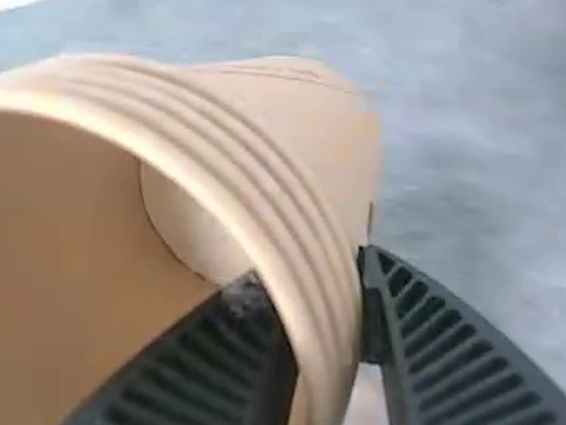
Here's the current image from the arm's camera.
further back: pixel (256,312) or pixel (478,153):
Pixel (478,153).
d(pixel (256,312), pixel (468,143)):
0.269 m.
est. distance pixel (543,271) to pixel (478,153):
0.063 m.
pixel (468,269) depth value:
0.354 m.
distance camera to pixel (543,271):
0.342 m.
